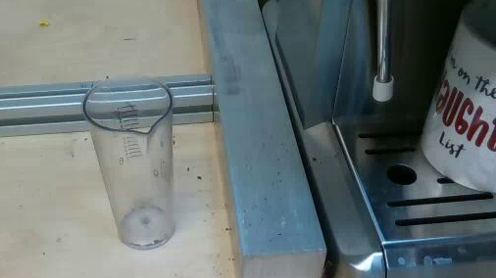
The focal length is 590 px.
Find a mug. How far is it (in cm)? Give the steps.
Pixel: (471, 110)
Edges: (466, 7), (466, 186)
Size in pixels = 186 − 7 = 179 px
Physical size ≈ 10.4 cm
Depth = focal length × physical size ÷ size in pixels = 590 × 10.4 ÷ 179 = 34.3 cm
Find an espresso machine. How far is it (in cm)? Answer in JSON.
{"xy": [315, 61], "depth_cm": 38.6}
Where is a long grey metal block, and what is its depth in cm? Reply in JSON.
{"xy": [261, 159], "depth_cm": 39.3}
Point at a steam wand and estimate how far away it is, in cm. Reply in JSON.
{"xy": [382, 31], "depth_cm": 35.8}
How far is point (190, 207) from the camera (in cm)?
43.1
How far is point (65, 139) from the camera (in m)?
0.482
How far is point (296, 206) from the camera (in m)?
0.364
